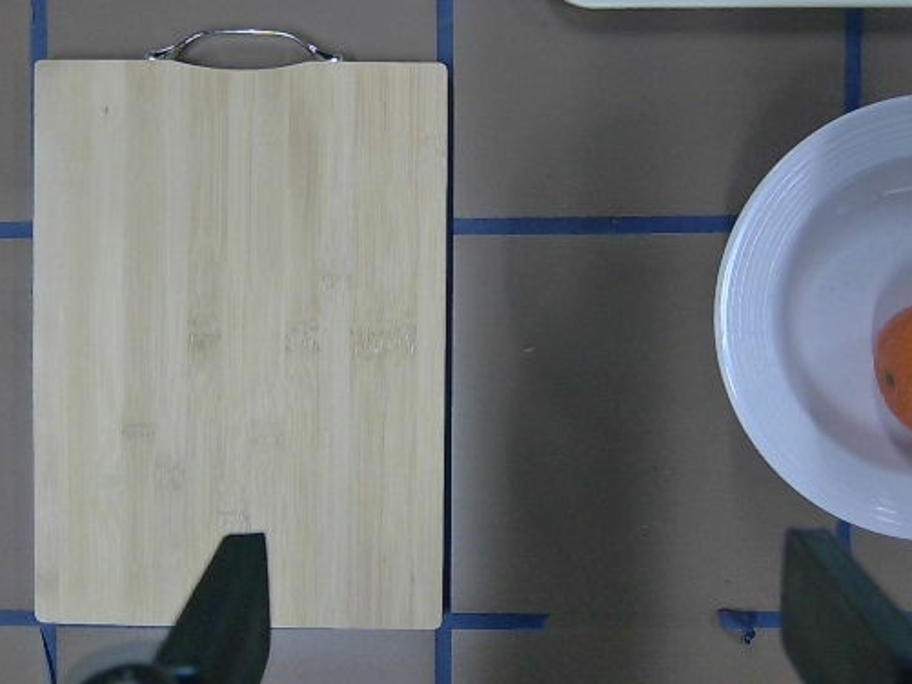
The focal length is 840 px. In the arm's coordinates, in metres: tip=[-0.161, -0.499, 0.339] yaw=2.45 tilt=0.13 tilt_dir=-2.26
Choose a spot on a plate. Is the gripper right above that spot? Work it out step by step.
Plate: pixel (894, 210)
Spot straight below the gripper: (479, 356)
Offset right in the picture ≈ 0.236 m
Offset up in the picture ≈ 0.081 m
Picture right, in the arm's axes = (cos(yaw), sin(yaw)) = (cos(2.45), sin(2.45)) = (-0.770, 0.638)
Picture up, in the arm's axes = (-sin(yaw), cos(yaw)) = (-0.638, -0.770)
Move = offset right × picture right + offset up × picture up = 0.236 × (-0.770, 0.638) + 0.081 × (-0.638, -0.770) = (-0.233, 0.088) m
Target = tip + move = (-0.161, -0.499) + (-0.233, 0.088) = (-0.394, -0.411) m
Length of the move = √((-0.233)² + 0.088²) = 0.249 m
Lined up (within 0.02 m)? 0.249 ≥ 0.02, so no
